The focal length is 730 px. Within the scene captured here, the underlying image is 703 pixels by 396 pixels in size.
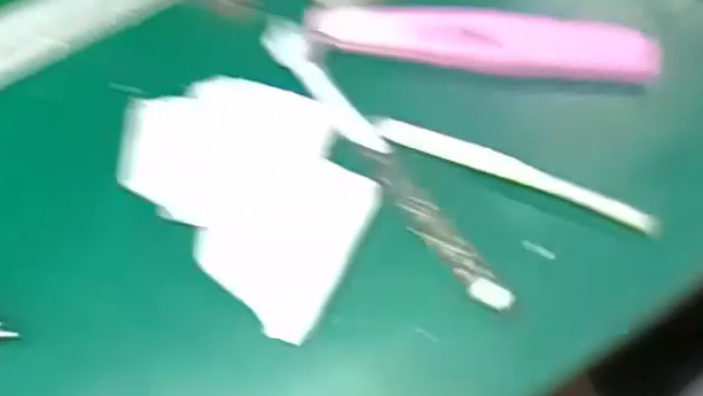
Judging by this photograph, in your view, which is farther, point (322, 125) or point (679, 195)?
point (679, 195)

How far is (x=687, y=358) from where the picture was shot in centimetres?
46.2

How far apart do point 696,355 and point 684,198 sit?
10.7cm

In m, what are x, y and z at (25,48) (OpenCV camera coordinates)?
(-0.181, -0.083, 0.427)

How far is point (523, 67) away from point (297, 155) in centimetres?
13.2

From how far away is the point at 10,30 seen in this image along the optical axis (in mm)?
428

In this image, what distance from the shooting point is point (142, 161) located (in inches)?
13.98

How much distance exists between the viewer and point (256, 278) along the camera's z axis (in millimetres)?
343

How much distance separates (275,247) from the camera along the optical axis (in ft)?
1.142

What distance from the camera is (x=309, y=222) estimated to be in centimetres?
35.1

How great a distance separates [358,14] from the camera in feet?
1.302

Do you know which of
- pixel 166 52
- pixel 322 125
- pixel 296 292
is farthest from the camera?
pixel 166 52

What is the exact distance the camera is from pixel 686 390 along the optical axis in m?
0.476

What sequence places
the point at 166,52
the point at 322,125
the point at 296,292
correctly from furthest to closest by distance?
1. the point at 166,52
2. the point at 322,125
3. the point at 296,292

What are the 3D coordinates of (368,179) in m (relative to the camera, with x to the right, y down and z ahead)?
(0.009, -0.009, 0.356)

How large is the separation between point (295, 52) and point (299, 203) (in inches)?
3.54

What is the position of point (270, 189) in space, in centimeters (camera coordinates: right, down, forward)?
(-3.9, -0.4, 35.8)

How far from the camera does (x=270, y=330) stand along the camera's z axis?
13.02 inches

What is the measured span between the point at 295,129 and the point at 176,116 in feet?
0.190

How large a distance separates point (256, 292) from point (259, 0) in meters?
0.167

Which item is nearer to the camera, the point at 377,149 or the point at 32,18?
the point at 377,149

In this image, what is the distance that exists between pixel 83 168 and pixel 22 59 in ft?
0.249
